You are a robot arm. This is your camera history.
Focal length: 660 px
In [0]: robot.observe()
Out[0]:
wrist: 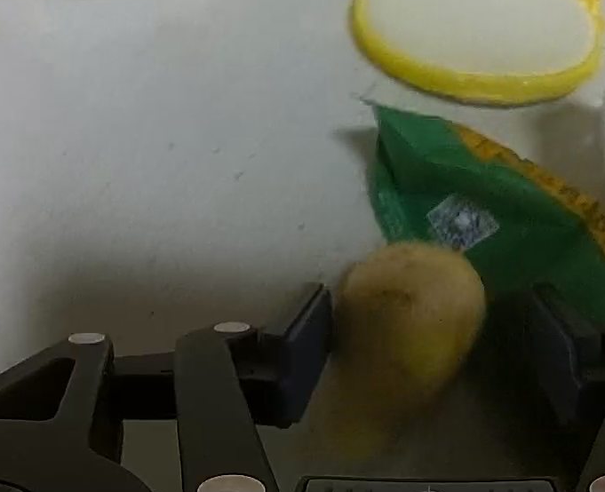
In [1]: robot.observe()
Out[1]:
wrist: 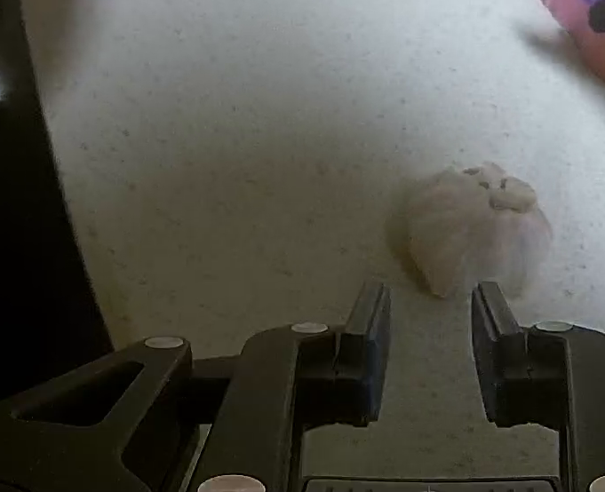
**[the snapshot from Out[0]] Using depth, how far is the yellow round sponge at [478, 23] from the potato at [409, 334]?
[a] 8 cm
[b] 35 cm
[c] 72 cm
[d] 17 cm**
[d]

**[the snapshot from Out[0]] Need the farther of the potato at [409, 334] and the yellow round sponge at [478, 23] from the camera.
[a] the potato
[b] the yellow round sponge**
[b]

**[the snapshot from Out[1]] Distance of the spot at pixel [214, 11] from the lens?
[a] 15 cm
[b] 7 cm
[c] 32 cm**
[c]

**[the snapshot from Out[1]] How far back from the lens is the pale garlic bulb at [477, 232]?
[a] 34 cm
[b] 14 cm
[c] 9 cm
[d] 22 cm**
[d]

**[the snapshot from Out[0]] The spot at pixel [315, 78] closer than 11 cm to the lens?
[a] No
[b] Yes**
[a]

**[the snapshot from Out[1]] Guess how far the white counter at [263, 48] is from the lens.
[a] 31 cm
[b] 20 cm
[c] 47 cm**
[a]

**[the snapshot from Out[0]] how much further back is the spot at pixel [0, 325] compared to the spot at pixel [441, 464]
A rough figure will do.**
3 cm

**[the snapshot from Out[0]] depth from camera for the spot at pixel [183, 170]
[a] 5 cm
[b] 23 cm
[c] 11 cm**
[b]

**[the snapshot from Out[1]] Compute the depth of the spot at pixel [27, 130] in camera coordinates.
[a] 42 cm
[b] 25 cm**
[b]

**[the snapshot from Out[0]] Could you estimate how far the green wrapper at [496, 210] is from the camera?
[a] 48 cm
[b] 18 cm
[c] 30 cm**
[b]

